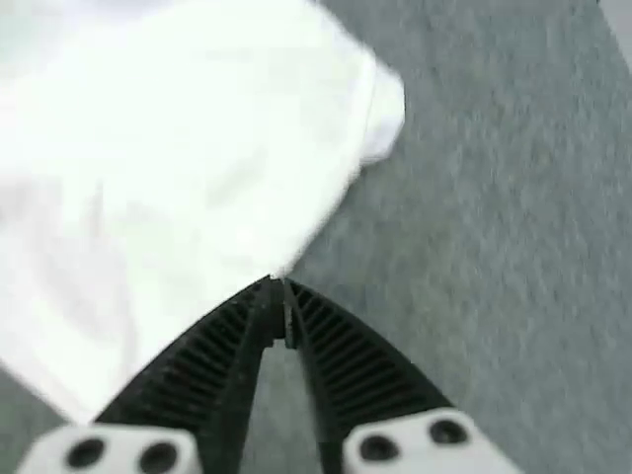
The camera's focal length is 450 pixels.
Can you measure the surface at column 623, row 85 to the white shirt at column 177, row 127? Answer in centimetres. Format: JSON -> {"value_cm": 36.7}
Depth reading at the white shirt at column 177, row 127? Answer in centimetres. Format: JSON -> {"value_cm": 21.2}
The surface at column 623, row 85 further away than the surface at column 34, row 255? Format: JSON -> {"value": true}
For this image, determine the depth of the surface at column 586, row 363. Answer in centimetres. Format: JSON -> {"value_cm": 37.5}
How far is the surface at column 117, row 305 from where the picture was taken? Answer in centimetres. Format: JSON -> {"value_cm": 20.4}
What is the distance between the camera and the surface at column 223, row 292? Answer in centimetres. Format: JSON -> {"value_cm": 22.7}
